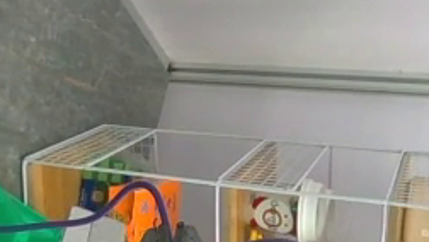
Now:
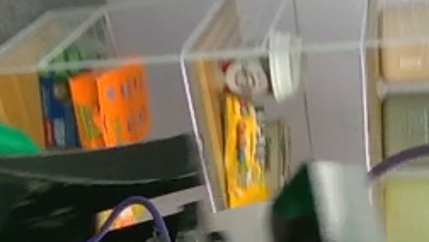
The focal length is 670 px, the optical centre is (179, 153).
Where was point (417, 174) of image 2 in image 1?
out of view
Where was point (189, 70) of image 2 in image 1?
[222, 198]
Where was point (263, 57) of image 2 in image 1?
[293, 199]
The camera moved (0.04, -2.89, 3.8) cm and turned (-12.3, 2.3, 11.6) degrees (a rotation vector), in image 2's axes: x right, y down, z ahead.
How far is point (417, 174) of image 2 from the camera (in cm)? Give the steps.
Same point in image 1: out of view, so can't triangulate
Estimated depth ≈ 74.1 cm
